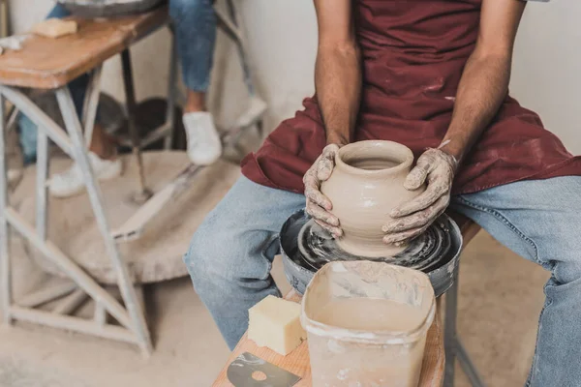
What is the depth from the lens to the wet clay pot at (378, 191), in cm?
102.6
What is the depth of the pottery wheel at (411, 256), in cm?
106.9
